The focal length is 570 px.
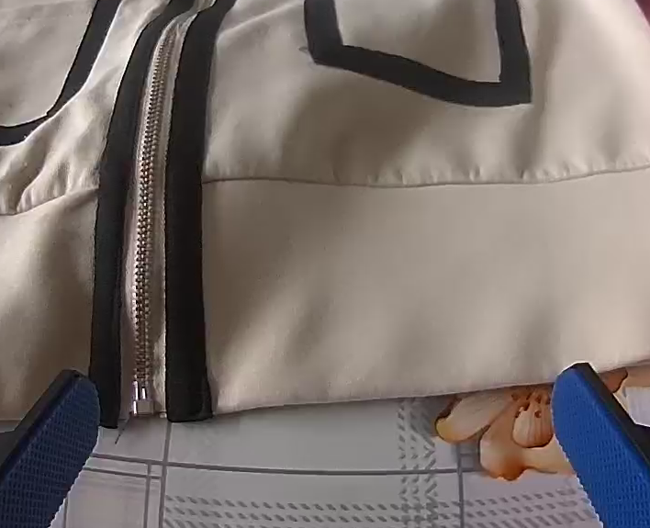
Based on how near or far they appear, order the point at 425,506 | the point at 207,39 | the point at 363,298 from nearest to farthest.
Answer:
1. the point at 425,506
2. the point at 363,298
3. the point at 207,39

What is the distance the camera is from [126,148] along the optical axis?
8.07 inches

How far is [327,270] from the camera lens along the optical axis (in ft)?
0.68

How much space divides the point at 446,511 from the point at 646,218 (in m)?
0.14

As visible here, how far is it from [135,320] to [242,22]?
152mm

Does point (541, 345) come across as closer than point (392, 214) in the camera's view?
Yes

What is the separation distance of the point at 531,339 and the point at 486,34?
160 mm

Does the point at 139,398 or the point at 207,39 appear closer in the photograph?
the point at 139,398

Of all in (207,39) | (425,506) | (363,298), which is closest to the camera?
(425,506)

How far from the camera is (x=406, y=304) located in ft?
0.67

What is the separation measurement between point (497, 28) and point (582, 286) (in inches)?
5.78

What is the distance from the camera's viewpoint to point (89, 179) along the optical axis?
0.20 meters

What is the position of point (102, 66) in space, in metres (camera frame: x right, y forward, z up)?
(-0.114, 0.259, 0.099)

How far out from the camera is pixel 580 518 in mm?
170

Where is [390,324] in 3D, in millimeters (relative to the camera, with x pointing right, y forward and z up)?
(23, 200, -22)

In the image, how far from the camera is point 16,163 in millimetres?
214

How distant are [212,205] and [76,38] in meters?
0.17

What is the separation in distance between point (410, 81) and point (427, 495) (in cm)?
17.5

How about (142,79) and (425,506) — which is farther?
(142,79)

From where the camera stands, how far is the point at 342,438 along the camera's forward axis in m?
0.19

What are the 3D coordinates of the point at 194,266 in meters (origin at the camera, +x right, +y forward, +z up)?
(-0.046, 0.197, -0.001)

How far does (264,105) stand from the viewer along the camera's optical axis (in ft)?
0.72

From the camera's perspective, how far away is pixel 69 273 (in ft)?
0.62
